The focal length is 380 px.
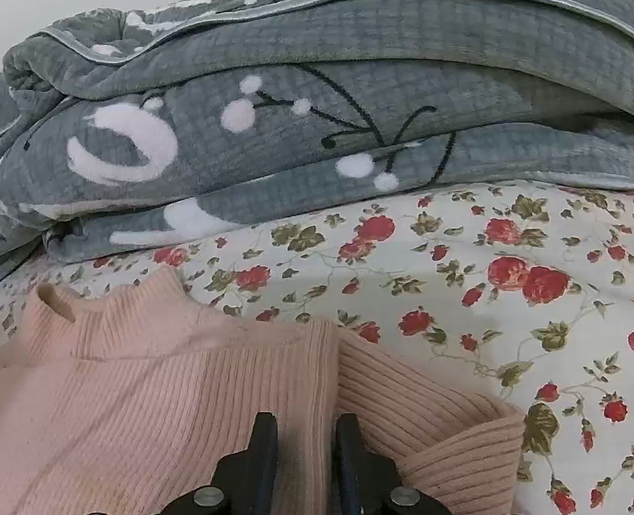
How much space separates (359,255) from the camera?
19.7cm

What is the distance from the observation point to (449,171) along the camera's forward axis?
0.214 m

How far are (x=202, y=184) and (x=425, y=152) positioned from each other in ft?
0.476

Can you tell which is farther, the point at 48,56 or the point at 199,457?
the point at 48,56

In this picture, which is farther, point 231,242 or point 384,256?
point 231,242

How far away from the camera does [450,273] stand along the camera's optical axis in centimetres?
17.0

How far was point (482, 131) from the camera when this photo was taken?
21.0 centimetres

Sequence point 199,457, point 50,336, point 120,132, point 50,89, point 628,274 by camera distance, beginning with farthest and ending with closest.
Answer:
point 50,89, point 120,132, point 50,336, point 628,274, point 199,457

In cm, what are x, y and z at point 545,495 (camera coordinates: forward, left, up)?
(8.2, -7.2, -6.8)

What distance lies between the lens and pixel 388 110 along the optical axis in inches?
8.26

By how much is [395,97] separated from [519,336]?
5.83 inches

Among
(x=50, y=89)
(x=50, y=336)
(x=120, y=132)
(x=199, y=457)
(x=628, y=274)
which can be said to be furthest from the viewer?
(x=50, y=89)

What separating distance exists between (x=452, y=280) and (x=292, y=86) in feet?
0.472

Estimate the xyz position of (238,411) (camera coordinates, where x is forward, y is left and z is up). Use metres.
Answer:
(0.124, 0.028, -0.054)

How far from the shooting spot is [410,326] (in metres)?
0.154

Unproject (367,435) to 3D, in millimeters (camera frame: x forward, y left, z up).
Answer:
(113, -17, -58)

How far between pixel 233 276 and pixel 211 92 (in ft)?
0.399

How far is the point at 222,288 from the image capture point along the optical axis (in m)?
0.210

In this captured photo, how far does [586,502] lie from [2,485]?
24.3 cm

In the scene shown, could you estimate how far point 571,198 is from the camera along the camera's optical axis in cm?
19.0

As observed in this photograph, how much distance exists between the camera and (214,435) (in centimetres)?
11.9

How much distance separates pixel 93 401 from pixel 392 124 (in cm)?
22.2

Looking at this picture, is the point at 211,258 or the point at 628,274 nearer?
the point at 628,274
